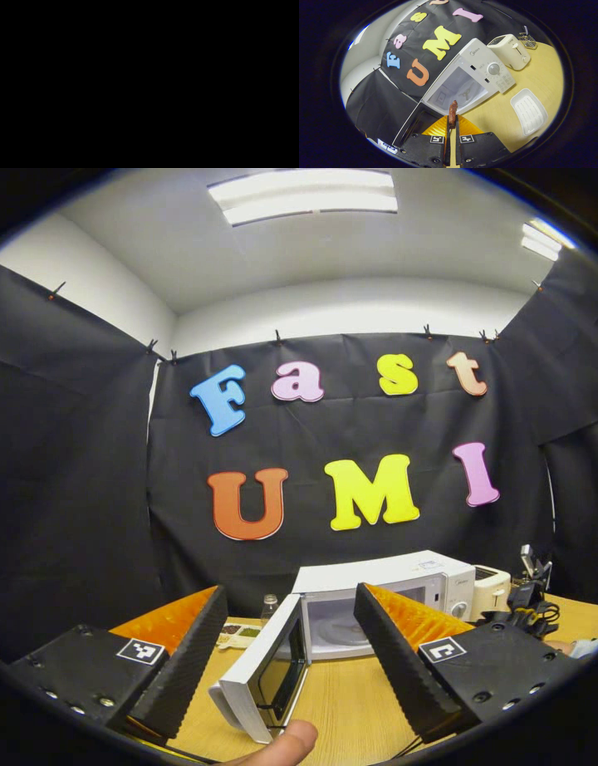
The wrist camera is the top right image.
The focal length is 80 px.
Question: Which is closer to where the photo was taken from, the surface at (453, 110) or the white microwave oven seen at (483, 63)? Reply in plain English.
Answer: Depth-wise, of the surface at (453, 110) and the white microwave oven seen at (483, 63), the nearer is the surface at (453, 110).

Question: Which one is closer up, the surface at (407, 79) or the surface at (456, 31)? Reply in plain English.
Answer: The surface at (407, 79) and the surface at (456, 31) differ in depth, and the closer of them is the surface at (456, 31).

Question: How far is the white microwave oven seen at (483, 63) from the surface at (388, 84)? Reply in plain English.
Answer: The straight-line distance between the white microwave oven seen at (483, 63) and the surface at (388, 84) is 1.247 m.

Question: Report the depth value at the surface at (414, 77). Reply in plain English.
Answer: The camera sees the surface at (414, 77) at a depth of 0.828 m.

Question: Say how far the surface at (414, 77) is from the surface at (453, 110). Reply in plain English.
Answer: The surface at (453, 110) lies at a distance from the surface at (414, 77) of about 0.829 m.

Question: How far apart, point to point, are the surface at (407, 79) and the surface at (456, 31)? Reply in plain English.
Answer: The straight-line distance between the surface at (407, 79) and the surface at (456, 31) is 0.831 m.

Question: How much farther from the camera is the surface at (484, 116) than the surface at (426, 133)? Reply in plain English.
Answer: Relative to the surface at (426, 133), the surface at (484, 116) is further back by 0.192 m.

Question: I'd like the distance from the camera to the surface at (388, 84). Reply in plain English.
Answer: The surface at (388, 84) sits 0.882 m from the camera.

